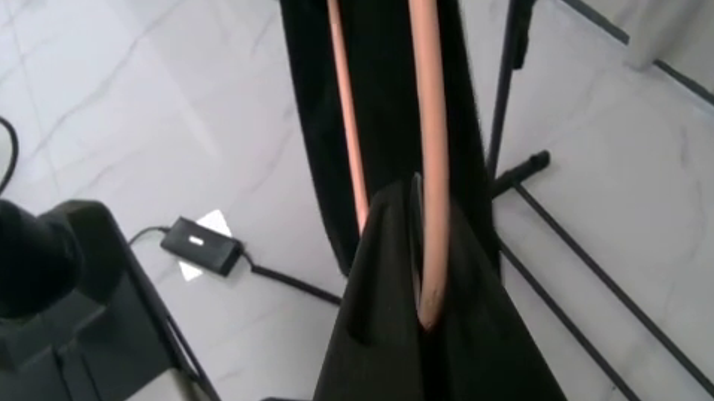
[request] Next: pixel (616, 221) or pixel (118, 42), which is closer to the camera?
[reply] pixel (616, 221)
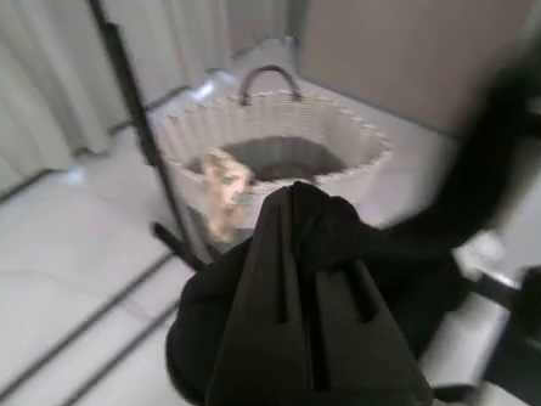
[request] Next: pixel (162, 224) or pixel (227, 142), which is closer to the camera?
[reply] pixel (227, 142)
